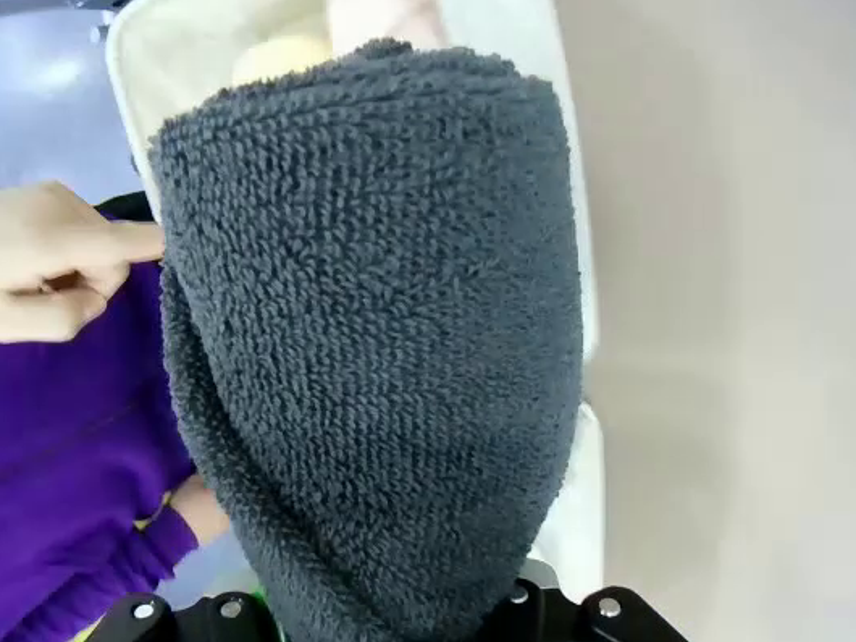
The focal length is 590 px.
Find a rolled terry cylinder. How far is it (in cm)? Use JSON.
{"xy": [370, 361], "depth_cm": 7.9}
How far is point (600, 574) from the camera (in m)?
0.44
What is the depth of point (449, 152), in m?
0.07
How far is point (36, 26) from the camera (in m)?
1.49
